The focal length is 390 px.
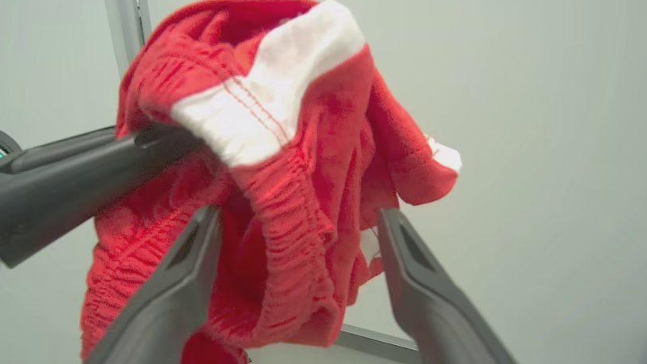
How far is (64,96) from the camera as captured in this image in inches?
24.02

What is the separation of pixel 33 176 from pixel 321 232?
0.279ft

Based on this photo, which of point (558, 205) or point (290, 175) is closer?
point (290, 175)

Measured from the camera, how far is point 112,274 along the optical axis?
112 mm

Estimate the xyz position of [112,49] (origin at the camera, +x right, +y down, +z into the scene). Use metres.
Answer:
(-0.392, -0.247, 0.686)

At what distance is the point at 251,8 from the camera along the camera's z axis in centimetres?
13.1

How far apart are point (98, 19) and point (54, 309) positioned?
52.0cm

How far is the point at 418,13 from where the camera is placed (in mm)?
604

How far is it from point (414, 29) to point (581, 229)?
39.2 centimetres

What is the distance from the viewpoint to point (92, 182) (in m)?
0.109

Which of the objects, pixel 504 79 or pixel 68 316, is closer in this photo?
pixel 504 79

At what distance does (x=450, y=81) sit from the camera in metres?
0.616

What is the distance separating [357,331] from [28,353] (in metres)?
0.601

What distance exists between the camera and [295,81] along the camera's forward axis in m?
0.110

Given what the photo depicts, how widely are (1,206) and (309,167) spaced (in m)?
0.086

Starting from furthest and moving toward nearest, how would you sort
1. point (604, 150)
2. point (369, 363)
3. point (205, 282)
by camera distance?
point (369, 363), point (604, 150), point (205, 282)

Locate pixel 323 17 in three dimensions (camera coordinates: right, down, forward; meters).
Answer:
(0.000, -0.049, 0.116)

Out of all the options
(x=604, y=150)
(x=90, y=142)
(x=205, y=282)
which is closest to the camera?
(x=205, y=282)

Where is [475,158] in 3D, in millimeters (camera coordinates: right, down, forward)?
(238, -36, 636)

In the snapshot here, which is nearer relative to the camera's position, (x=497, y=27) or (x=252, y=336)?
(x=252, y=336)

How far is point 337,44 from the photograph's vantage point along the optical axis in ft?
0.374

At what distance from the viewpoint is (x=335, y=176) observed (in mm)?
122

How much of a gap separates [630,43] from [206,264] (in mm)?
638
